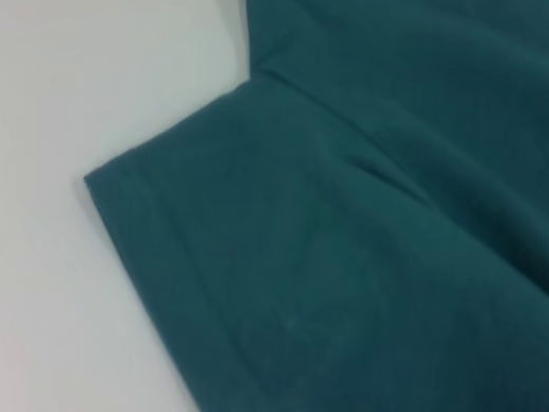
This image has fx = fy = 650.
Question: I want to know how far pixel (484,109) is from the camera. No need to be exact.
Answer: 26 centimetres

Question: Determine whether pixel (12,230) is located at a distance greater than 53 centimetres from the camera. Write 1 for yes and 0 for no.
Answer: 0

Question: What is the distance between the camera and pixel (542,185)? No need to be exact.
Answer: 24 centimetres

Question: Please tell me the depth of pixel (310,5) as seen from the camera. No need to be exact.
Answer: 28 centimetres

